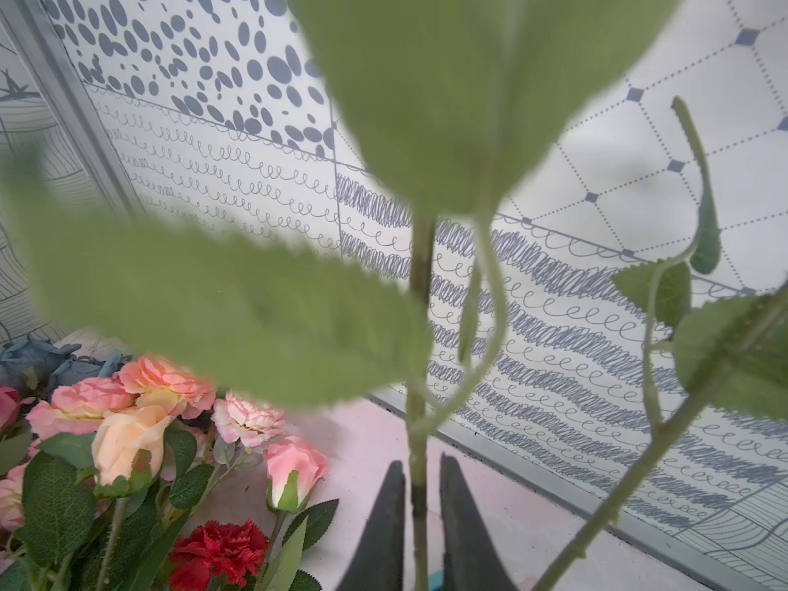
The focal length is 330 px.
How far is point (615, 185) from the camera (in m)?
0.20
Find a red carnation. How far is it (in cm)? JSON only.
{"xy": [226, 548], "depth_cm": 25.2}
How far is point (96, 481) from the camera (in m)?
0.23
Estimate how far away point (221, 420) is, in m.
0.30
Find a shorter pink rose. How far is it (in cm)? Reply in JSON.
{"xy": [75, 411], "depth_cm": 25.5}
